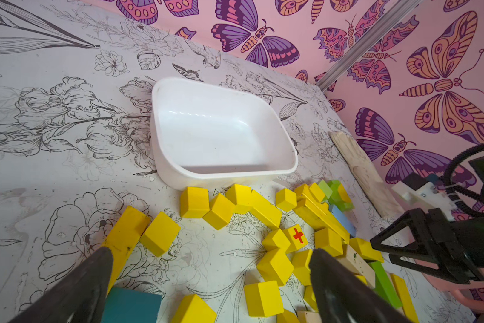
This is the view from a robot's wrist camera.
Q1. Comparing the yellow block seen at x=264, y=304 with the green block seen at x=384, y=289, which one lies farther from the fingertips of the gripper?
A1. the green block

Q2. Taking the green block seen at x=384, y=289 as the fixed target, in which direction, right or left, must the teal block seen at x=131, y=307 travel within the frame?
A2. right

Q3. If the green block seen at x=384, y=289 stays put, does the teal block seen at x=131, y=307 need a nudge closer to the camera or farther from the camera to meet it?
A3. farther

